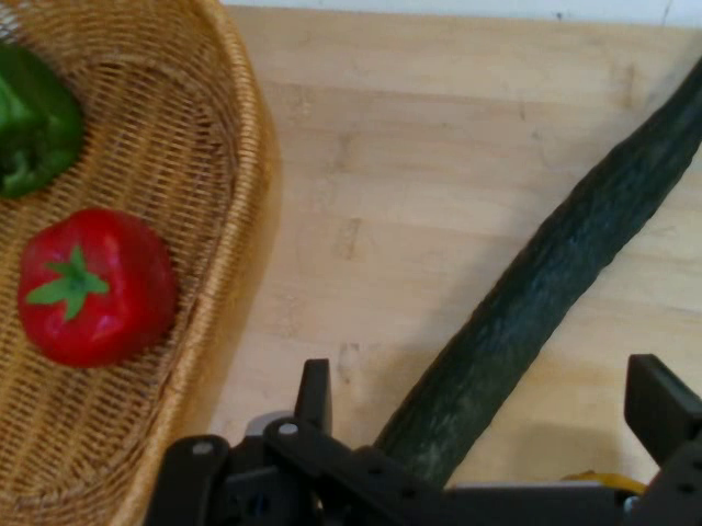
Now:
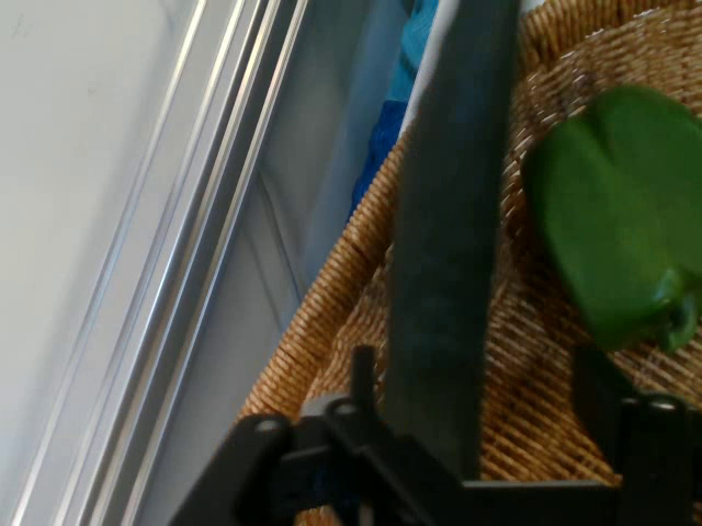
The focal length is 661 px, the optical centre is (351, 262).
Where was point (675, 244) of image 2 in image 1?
out of view
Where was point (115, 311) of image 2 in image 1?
out of view
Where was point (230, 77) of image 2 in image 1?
out of view
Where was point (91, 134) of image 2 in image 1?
out of view
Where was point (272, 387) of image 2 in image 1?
out of view
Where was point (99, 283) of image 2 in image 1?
out of view
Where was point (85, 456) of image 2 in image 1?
out of view
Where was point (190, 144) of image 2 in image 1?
out of view
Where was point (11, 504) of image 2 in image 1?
out of view
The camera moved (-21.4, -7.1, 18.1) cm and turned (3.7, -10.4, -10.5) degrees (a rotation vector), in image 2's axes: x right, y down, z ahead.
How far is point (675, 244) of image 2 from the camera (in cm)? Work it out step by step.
In image 1: out of view, so can't triangulate
Depth ≈ 20.0 cm
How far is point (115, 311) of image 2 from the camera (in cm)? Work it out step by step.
In image 1: out of view, so can't triangulate
Depth ≈ 41.8 cm
